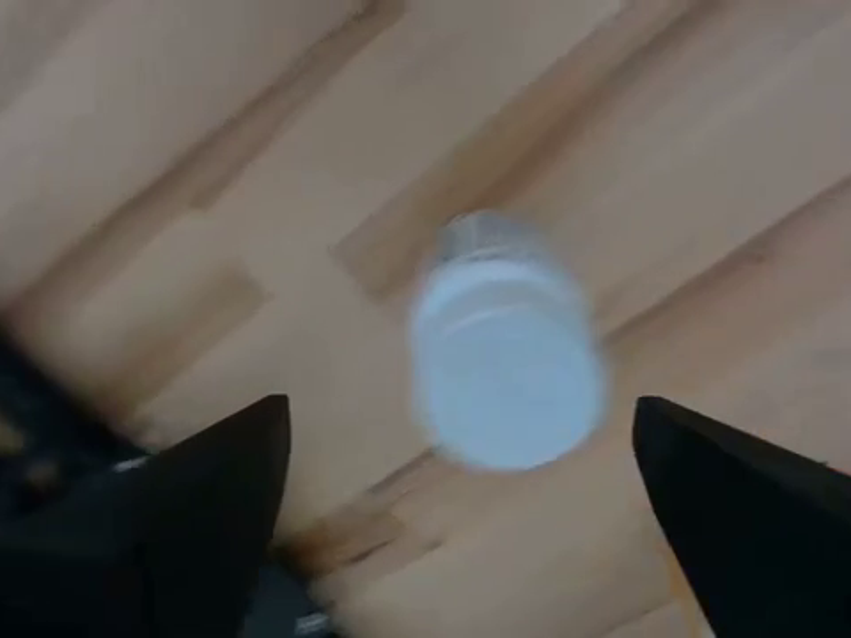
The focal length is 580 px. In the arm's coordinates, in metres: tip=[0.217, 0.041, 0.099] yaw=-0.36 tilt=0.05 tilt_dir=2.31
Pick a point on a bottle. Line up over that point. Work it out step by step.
Bottle: pixel (507, 342)
Going straight down, the gripper lands at: (467, 374)
Offset right in the image ≈ 0.009 m
Offset up in the image ≈ 0.009 m
Image right, in the arm's axes = (cos(yaw), sin(yaw)) = (cos(-0.36), sin(-0.36)) = (0.936, -0.352)
Image up, in the arm's axes = (-sin(yaw), cos(yaw)) = (0.352, 0.936)
Move = offset right · image right + offset up · image up = 0.009 · (0.936, -0.352) + 0.009 · (0.352, 0.936) = (0.012, 0.005) m
New position = tip + move = (0.217, 0.041) + (0.012, 0.005) = (0.229, 0.046) m
Length of the move = √(0.012² + 0.005²) = 0.013 m
Lined up to begin with (within 0.02 m)? 0.013 < 0.02, so yes
